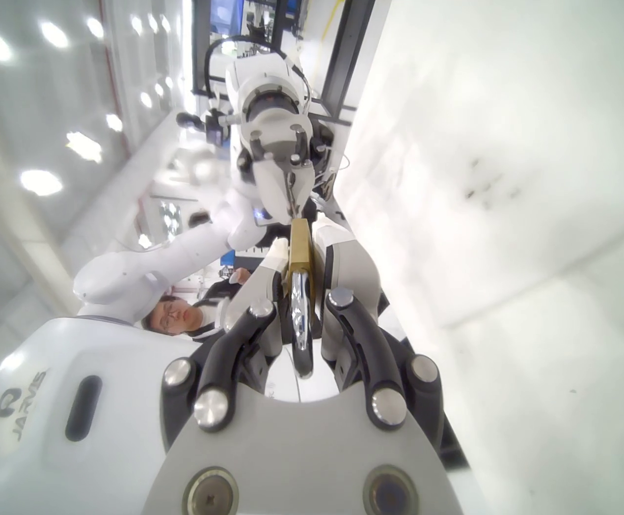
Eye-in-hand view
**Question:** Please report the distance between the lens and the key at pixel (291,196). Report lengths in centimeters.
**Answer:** roughly 19.2 centimeters

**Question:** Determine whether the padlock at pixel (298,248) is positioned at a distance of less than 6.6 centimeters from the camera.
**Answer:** no

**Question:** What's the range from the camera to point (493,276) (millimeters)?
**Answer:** roughly 226 millimeters

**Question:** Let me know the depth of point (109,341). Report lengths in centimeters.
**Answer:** roughly 30.6 centimeters

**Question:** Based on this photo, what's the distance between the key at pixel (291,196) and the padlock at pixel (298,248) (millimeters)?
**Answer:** roughly 95 millimeters

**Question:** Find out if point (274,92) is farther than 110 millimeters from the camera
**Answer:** yes

